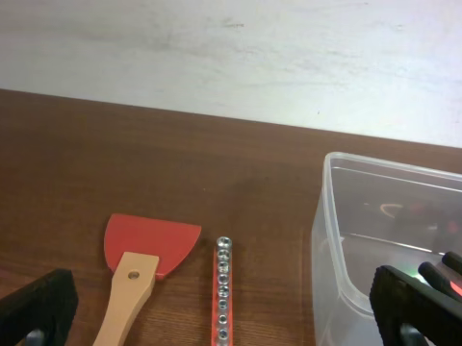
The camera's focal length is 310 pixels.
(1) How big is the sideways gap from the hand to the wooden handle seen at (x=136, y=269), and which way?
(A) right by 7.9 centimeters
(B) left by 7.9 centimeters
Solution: (B)
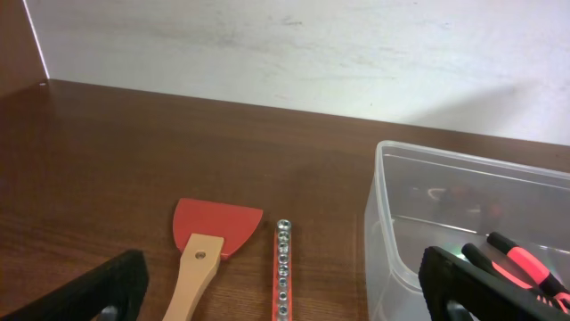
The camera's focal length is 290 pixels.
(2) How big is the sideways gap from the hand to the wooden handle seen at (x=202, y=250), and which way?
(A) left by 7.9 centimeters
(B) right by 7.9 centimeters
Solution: (A)
